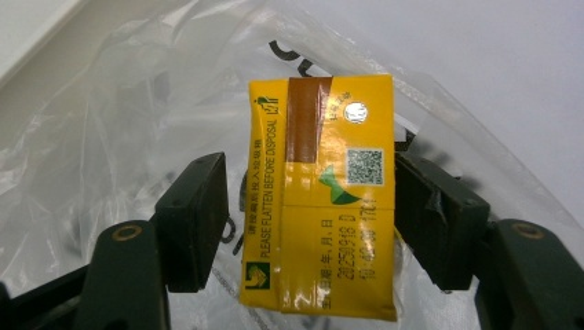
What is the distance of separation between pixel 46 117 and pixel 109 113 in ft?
0.09

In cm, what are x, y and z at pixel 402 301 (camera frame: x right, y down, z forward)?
(6.3, 7.7, 16.7)

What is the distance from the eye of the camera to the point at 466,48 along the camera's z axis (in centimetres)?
19.1

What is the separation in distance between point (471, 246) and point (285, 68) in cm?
15.8

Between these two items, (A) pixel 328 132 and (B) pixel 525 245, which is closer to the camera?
(B) pixel 525 245

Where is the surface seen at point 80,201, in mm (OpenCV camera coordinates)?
(-125, 22, 177)

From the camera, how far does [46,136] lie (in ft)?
0.47

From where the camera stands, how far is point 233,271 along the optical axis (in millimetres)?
179

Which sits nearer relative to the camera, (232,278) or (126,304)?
(126,304)

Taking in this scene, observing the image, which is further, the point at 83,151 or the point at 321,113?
the point at 83,151

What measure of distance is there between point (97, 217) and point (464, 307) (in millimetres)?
222

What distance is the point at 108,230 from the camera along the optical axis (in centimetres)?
6.5

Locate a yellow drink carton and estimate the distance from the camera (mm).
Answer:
(320, 138), 81 mm

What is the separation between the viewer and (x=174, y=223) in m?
0.07

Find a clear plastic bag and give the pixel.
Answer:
(102, 124)

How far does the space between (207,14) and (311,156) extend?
79 millimetres

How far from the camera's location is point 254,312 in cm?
17.4

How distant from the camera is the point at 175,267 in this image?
0.233 ft

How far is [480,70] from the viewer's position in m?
0.19
